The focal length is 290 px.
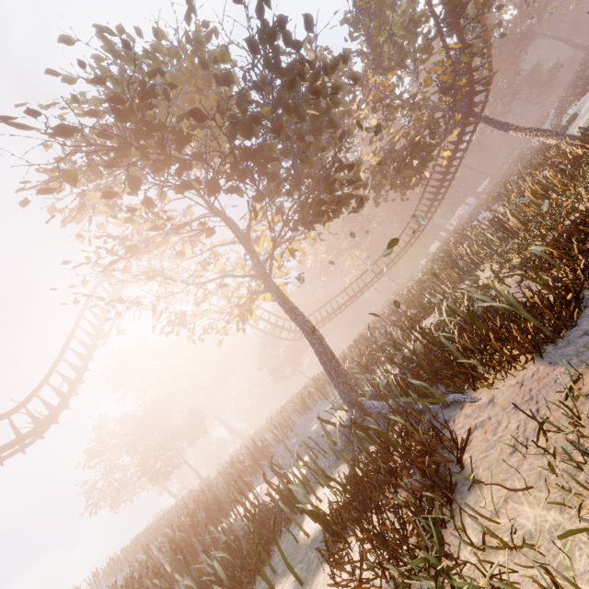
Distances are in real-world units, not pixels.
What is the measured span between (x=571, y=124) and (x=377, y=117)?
160 feet

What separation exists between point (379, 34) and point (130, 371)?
5374 cm

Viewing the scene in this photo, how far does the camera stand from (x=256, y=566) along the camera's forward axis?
5852 mm

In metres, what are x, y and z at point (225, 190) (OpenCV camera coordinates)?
(-2.04, -3.11, 8.76)

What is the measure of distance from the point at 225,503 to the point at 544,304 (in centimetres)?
1252

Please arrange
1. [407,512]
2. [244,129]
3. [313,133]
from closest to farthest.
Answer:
[407,512]
[244,129]
[313,133]

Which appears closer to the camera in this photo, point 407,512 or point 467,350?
point 407,512

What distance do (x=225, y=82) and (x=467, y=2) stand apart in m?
17.6

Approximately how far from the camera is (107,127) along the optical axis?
973 centimetres

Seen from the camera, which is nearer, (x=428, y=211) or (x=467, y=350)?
(x=467, y=350)

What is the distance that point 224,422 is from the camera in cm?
4619

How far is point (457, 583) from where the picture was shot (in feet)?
6.97

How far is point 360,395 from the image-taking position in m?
8.12

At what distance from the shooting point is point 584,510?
2.14 metres

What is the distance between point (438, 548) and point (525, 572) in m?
0.58

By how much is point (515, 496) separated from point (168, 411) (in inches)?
1593

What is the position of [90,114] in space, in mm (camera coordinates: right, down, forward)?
(-4640, -4095, 6703)

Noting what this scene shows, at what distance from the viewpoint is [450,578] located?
2367 mm

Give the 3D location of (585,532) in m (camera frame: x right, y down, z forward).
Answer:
(2.01, 1.64, 2.03)

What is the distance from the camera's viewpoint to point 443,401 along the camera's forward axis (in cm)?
515

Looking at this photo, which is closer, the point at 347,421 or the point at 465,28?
the point at 347,421

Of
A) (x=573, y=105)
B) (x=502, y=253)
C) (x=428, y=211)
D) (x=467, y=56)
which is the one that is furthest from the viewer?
(x=573, y=105)

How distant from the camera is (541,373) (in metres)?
3.79
